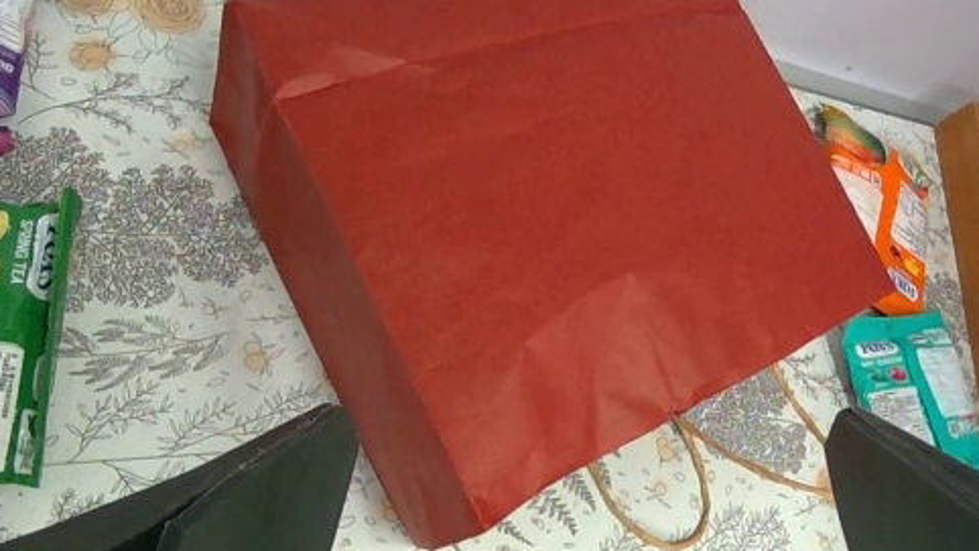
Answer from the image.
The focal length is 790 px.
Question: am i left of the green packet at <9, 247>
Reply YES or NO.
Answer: NO.

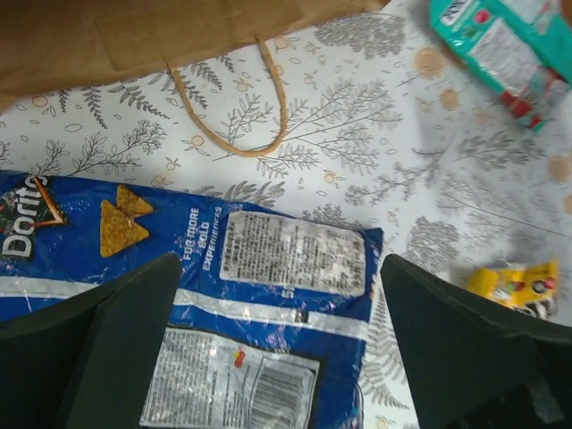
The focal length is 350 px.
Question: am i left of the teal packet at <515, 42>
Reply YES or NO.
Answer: YES.

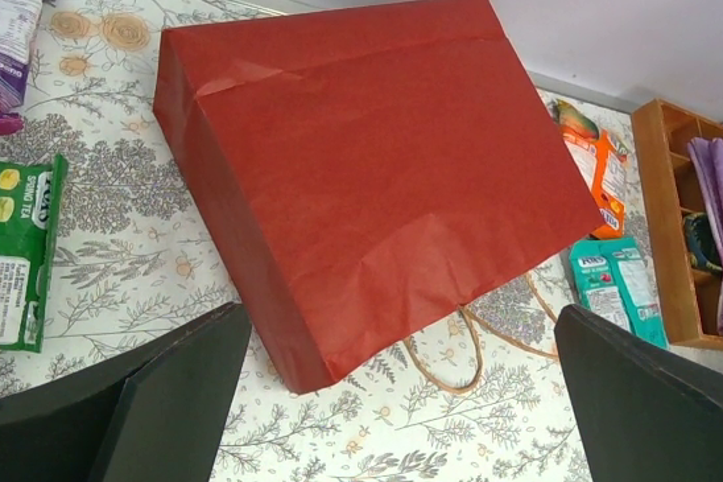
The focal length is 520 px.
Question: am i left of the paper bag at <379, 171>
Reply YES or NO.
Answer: NO.

